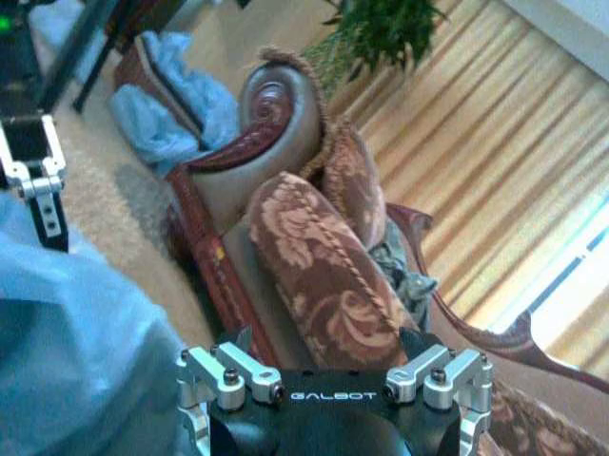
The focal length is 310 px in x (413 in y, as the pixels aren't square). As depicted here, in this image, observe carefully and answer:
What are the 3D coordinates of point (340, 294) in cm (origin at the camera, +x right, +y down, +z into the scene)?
(7.4, 10.5, 70.7)

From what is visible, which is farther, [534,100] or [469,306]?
[534,100]

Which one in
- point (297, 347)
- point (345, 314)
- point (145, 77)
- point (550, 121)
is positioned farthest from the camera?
point (550, 121)

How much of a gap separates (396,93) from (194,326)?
2267mm

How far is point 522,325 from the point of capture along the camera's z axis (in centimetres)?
149.7

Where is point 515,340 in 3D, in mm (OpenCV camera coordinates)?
(999, 386, 1478)

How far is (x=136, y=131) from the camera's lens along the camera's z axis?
3.872 ft

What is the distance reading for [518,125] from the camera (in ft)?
7.342

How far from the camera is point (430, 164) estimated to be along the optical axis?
233.3 centimetres

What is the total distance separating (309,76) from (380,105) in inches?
69.15

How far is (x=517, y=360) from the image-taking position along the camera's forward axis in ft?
4.718

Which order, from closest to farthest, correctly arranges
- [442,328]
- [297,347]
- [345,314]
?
[345,314] < [297,347] < [442,328]

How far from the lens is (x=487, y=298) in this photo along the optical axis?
2.000m

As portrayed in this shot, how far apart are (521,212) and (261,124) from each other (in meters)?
1.951

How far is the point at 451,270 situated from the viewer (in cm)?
210.4

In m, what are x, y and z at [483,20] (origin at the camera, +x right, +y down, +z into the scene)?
(1.457, -1.327, 2.537)

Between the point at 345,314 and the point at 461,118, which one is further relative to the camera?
the point at 461,118

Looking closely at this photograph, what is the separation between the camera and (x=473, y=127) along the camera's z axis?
232.0cm

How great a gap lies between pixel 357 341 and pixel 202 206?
57.6 cm

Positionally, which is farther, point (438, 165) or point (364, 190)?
point (438, 165)

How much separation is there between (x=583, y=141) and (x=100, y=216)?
9.105 ft

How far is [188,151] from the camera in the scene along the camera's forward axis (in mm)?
1291

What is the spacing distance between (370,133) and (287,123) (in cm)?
172.2
